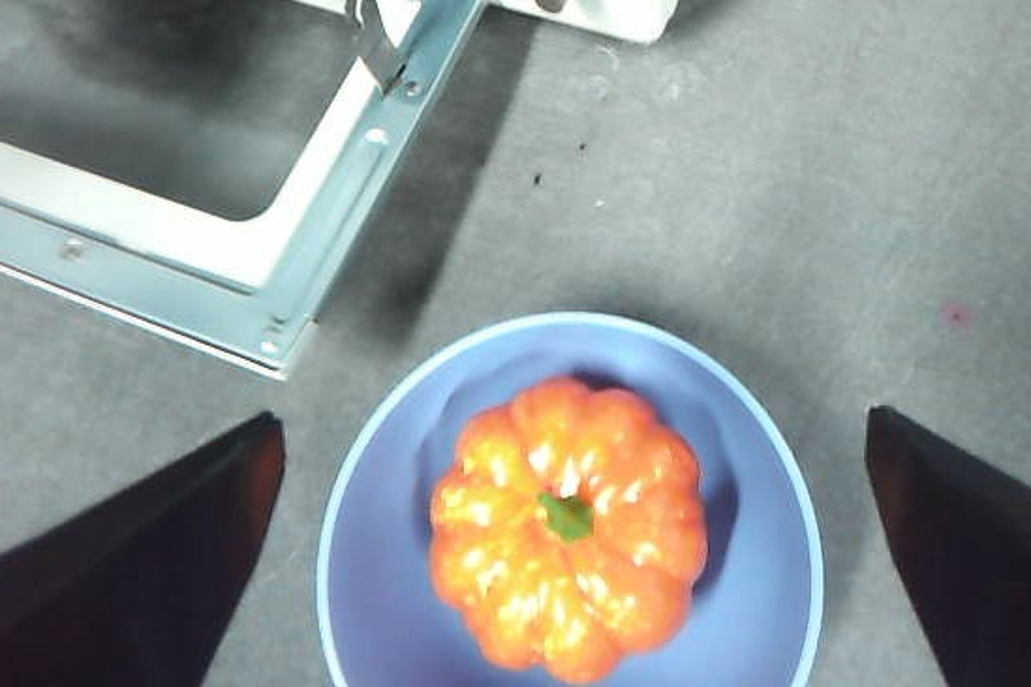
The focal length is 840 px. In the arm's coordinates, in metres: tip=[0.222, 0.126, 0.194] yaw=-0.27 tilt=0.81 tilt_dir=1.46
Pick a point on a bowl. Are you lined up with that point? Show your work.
Bowl: pixel (748, 443)
Where the gripper would land if it went straight down: (640, 518)
Error right in the picture ≈ 0.031 m
Error up in the picture ≈ 0.022 m
Picture right, in the arm's axes = (cos(yaw), sin(yaw)) = (cos(-0.27), sin(-0.27)) = (0.964, -0.267)
Picture up, in the arm's axes = (-sin(yaw), cos(yaw)) = (0.267, 0.964)
Move = error right · picture right + error up · picture up = 0.031 · (0.964, -0.267) + 0.022 · (0.267, 0.964) = (0.036, 0.013) m
New position = tip + move = (0.222, 0.126) + (0.036, 0.013) = (0.258, 0.139) m
Distance to move = √(0.036² + 0.013²) = 0.038 m
Lined up (within 0.02 m)? 0.038 ≥ 0.02, so no
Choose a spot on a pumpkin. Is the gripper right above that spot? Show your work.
Pumpkin: pixel (564, 547)
Where the gripper would land if it went straight down: (640, 518)
Error right in the picture ≈ -0.020 m
Error up in the picture ≈ -0.008 m
Picture right, in the arm's axes = (cos(yaw), sin(yaw)) = (cos(-0.27), sin(-0.27)) = (0.964, -0.267)
Picture up, in the arm's axes = (-sin(yaw), cos(yaw)) = (0.267, 0.964)
Move = error right · picture right + error up · picture up = -0.020 · (0.964, -0.267) + (-0.008) · (0.267, 0.964) = (-0.021, -0.002) m
New position = tip + move = (0.222, 0.126) + (-0.021, -0.002) = (0.201, 0.124) m
Distance to move = √((-0.021)² + (-0.002)²) = 0.021 m
Lined up (within 0.02 m)? 0.021 ≥ 0.02, so no
